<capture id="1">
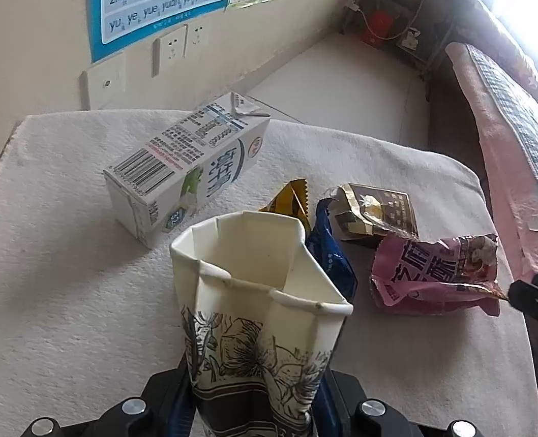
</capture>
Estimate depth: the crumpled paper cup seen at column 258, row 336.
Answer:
approximately 7.7 cm
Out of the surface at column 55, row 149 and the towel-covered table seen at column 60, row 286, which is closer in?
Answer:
the towel-covered table seen at column 60, row 286
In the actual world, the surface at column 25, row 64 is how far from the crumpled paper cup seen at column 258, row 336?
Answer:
approximately 42.2 cm
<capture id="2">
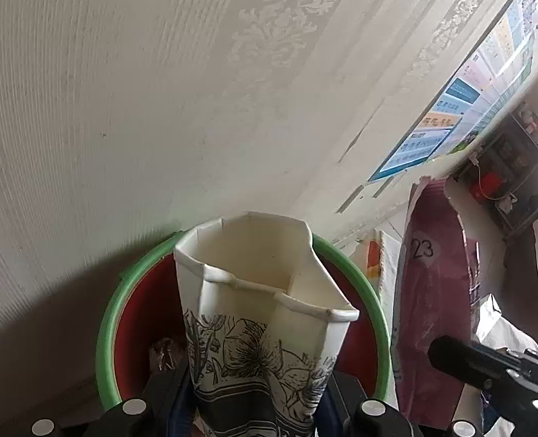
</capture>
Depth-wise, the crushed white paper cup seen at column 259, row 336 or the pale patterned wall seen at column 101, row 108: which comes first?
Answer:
the crushed white paper cup
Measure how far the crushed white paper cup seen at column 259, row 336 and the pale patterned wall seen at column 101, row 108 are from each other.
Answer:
approximately 13.7 cm
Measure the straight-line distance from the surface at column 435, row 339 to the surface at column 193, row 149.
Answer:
approximately 19.5 cm
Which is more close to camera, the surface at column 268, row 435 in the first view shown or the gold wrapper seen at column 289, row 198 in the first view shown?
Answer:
the surface at column 268, row 435 in the first view shown
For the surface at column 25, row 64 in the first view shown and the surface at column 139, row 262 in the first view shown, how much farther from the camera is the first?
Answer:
approximately 8.1 cm
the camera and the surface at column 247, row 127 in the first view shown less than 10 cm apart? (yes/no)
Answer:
no
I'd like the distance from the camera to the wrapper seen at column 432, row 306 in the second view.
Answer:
approximately 13.9 cm
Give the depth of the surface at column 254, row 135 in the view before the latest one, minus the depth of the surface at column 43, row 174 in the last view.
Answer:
6.9 cm
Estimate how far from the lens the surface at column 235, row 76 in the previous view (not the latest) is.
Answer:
approximately 94.1 cm
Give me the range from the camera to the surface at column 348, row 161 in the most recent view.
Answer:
approximately 45.1 cm
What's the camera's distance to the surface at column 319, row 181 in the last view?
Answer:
approximately 43.9 cm
